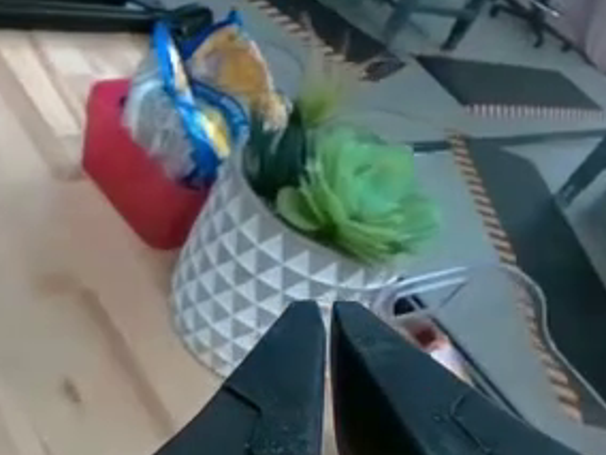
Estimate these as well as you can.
Between the surface at column 231, row 394 and the surface at column 5, row 144, the one closer to the camera is the surface at column 231, row 394.
The range from the camera to the surface at column 156, row 312 is 46 centimeters.
In camera coordinates, the surface at column 412, row 441 has a depth of 7 centimeters.
The Euclidean distance from the surface at column 412, row 441 to the surface at column 5, row 144 measures 51 centimeters.
Between the surface at column 453, row 250 and the surface at column 368, row 259, the one that lies farther from the camera is the surface at column 453, row 250.
The 3D distance between the surface at column 368, row 259 and the surface at column 585, row 110 comes to 433 centimeters.
